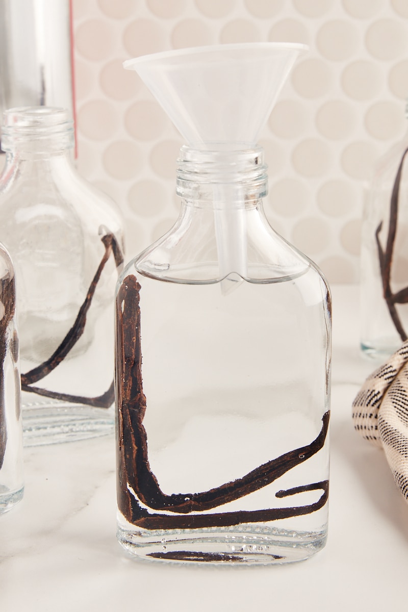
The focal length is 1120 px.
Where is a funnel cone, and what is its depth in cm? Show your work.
Position in the image: (219, 88)
Edge pixels: (152, 92), (284, 82)
Size in the image = sqrt((284 - 152)**2 + (92 - 82)**2) = 132 px
Actual size ~ 4.3 cm
Distance from the camera = focal length * actual size / size in the image = 1120 * 4.3 / 132 = 36.5 cm
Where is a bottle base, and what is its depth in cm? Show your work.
Position in the image: (223, 544)
Edge pixels: (119, 541), (324, 544)
Size in the image = sqrt((324 - 119)**2 + (544 - 541)**2) = 205 px
Actual size ~ 6.9 cm
Distance from the camera = focal length * actual size / size in the image = 1120 * 6.9 / 205 = 37.7 cm
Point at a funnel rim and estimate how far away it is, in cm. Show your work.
Position in the image: (208, 49)
Edge pixels: (124, 61), (307, 45)
Size in the image = sqrt((307 - 124)**2 + (61 - 45)**2) = 184 px
Actual size ~ 5.8 cm
Distance from the camera = focal length * actual size / size in the image = 1120 * 5.8 / 184 = 35.3 cm
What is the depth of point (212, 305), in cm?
36.9
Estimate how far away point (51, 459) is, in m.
0.453
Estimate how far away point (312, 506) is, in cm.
37.8
